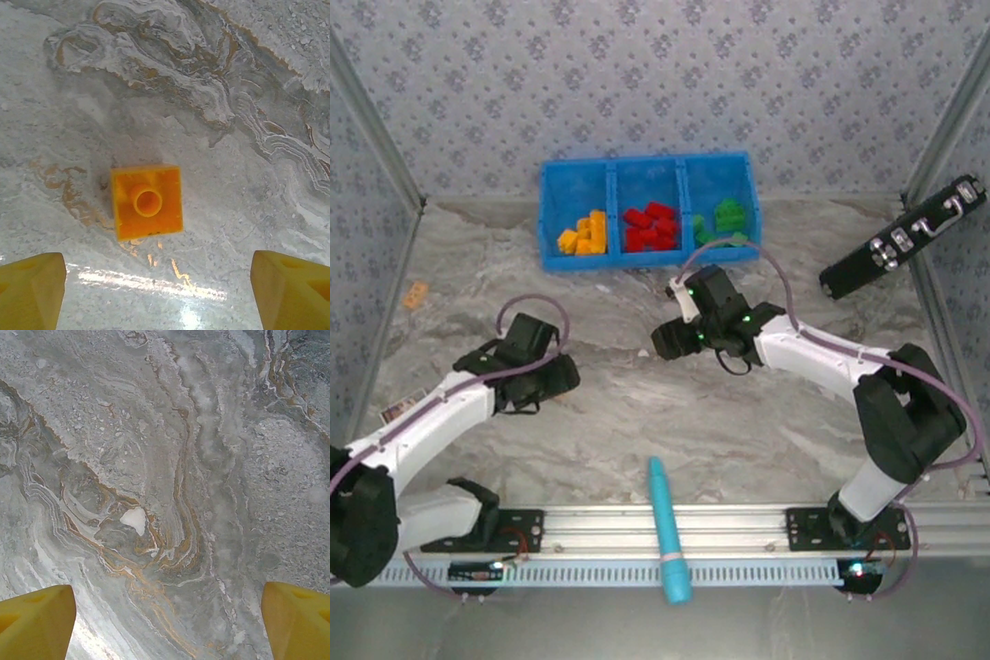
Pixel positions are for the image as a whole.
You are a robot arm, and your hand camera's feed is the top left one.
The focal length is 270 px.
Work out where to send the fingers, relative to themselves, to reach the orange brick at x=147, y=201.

Left by 5 millimeters, up by 1 millimeter, forward by 40 millimeters

